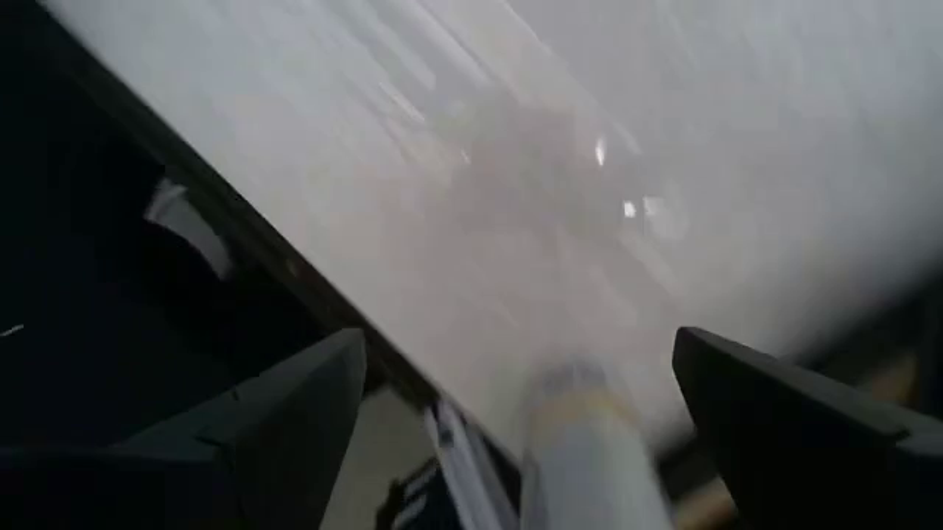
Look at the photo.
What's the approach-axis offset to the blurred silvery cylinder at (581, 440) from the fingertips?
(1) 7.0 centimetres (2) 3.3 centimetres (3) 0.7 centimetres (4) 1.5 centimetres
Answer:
1
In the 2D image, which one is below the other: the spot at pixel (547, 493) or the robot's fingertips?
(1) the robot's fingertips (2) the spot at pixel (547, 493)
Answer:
2
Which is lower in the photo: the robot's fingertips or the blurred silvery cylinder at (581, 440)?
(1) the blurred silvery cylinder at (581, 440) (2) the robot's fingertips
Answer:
1
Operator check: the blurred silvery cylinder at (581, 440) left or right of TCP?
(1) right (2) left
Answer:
1
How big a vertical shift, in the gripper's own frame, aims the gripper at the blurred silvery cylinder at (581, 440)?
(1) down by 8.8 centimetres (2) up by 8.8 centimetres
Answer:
1
